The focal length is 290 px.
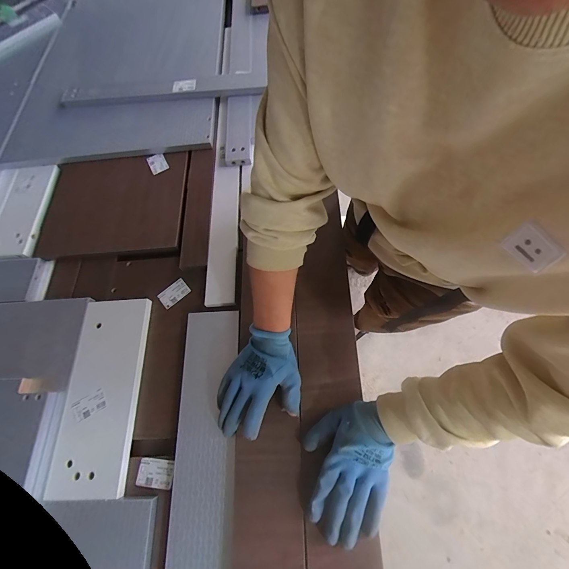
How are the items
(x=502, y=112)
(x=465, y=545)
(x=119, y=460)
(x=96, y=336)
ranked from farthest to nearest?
(x=465, y=545), (x=96, y=336), (x=119, y=460), (x=502, y=112)

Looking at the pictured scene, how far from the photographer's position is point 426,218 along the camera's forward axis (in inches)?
10.73

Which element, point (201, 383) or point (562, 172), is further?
point (201, 383)

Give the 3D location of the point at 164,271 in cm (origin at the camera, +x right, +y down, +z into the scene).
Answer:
(-25.4, -2.8, 61.2)

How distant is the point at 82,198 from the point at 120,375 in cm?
46.0

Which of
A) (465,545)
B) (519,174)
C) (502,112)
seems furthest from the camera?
(465,545)

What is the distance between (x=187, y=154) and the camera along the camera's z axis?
725 mm

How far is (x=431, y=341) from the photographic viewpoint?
1280 millimetres

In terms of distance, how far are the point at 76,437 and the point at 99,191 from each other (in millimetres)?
544

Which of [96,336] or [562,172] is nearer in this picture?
[562,172]

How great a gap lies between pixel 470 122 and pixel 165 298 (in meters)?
0.568

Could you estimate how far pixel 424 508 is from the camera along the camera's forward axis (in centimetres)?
105.2

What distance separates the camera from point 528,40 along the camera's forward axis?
12.2 cm

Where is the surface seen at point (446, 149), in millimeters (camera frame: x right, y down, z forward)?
(120, -100, 214)

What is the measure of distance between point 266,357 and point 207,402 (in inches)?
5.82

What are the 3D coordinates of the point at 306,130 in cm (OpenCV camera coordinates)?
(2.1, -14.8, 27.9)

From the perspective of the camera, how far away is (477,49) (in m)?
0.155

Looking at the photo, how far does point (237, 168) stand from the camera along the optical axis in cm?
68.8

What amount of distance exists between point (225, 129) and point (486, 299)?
27.78 inches

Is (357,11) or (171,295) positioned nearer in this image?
(357,11)

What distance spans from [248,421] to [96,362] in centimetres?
32.7

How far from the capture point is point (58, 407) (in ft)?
1.680

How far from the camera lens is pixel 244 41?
2.861 feet
